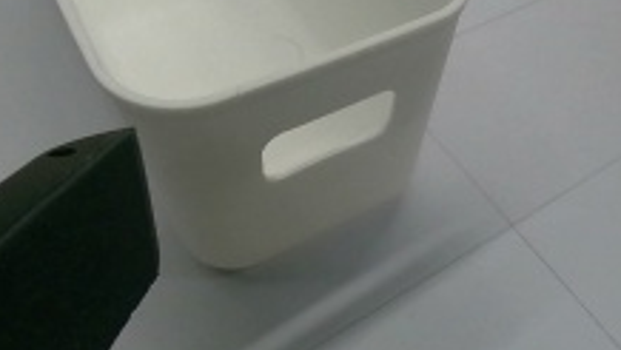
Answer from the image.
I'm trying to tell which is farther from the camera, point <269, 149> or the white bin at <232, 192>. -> Point <269, 149>.
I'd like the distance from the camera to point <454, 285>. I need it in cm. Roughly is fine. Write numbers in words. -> Twenty-one centimetres.
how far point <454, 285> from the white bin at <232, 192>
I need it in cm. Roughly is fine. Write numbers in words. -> Nine centimetres.
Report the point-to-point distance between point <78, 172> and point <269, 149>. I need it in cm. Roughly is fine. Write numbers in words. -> Seventeen centimetres.
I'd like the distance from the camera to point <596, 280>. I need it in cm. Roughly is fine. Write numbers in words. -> Twenty-one centimetres.
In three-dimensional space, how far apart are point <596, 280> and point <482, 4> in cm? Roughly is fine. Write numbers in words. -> Fifteen centimetres.
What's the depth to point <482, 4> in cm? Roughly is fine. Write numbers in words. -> Thirty centimetres.
